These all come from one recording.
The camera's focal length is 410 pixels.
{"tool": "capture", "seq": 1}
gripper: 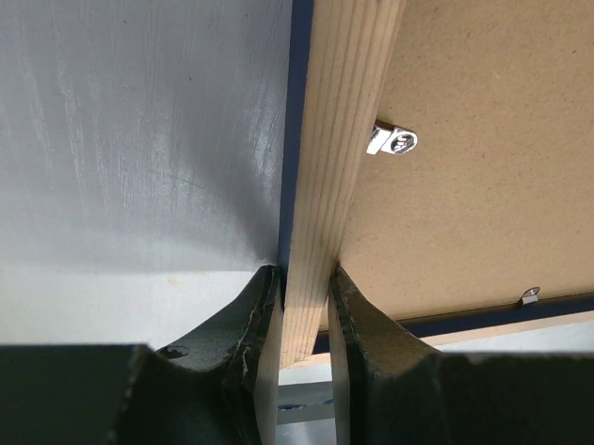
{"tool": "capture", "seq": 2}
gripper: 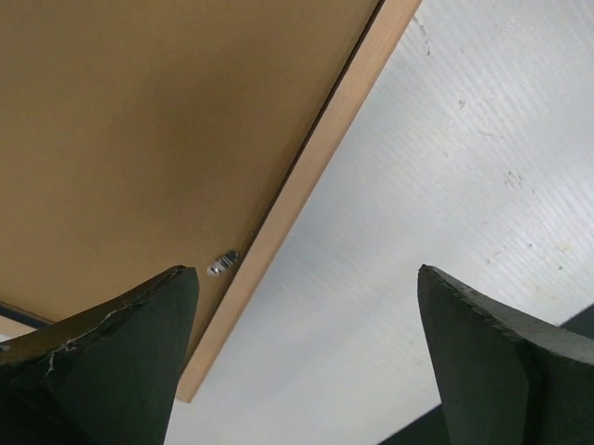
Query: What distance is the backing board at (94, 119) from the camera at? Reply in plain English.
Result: The depth is 0.232 m.
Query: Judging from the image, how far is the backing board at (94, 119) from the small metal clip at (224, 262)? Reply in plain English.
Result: approx 0.114 m
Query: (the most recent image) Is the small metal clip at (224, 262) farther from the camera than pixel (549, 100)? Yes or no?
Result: Yes
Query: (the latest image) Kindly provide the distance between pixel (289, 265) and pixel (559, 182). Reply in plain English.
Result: Estimated: 0.175 m.
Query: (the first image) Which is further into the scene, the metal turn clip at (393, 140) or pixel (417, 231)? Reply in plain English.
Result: The farther one is pixel (417, 231).
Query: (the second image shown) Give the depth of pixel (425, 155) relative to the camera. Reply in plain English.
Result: Estimated at 0.233 m.
